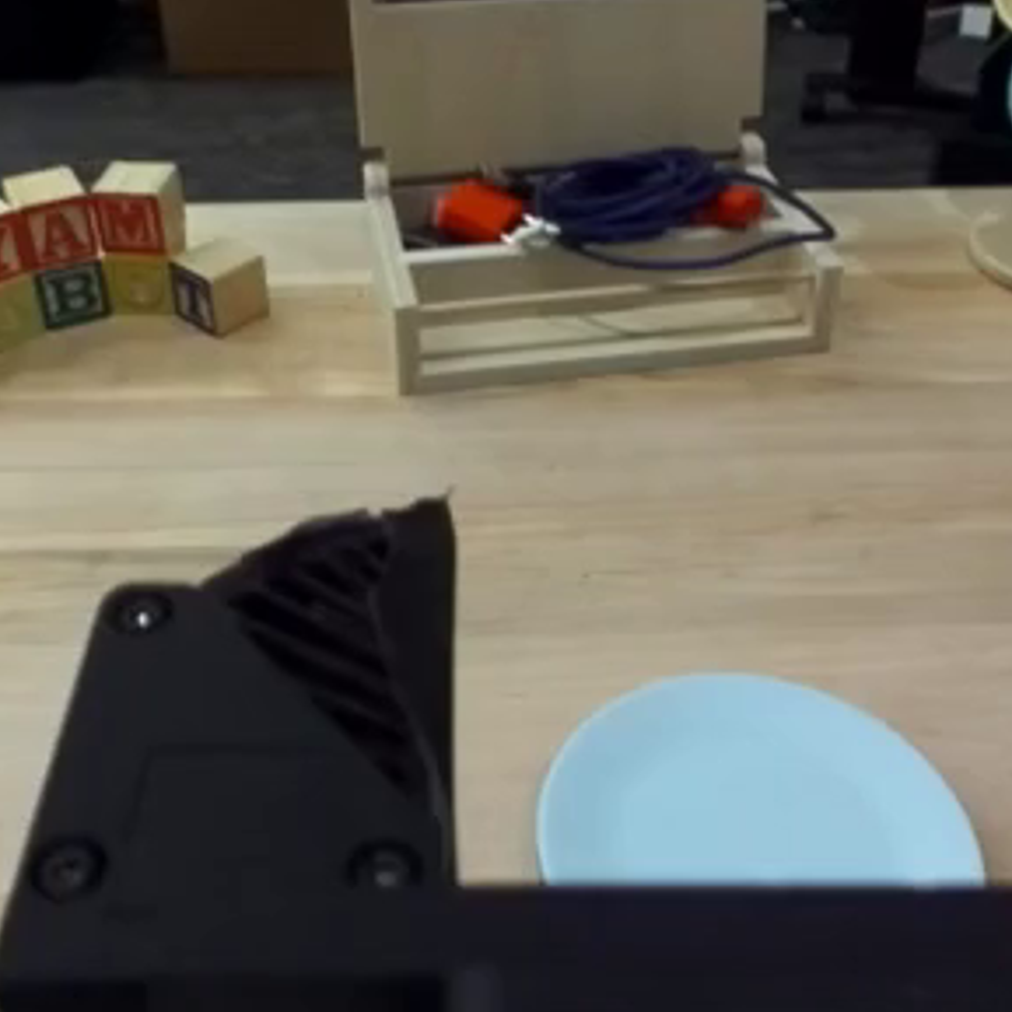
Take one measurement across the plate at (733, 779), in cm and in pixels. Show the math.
Physical size ≈ 10.8 cm
Edge pixels: (548, 777), (944, 782)
Apparent size = sqrt((944 - 548)^2 + (782 - 777)^2) = 396 px
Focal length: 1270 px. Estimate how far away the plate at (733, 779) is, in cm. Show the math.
Depth = focal length * physical size / apparent size = 1270 * 10.8 / 396 = 34.6 cm
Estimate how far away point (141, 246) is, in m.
0.567
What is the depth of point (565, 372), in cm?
53.0
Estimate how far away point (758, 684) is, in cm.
37.9
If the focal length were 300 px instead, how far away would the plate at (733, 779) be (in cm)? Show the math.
Depth = focal length * physical size / apparent size = 300 * 10.8 / 396 = 8.2 cm
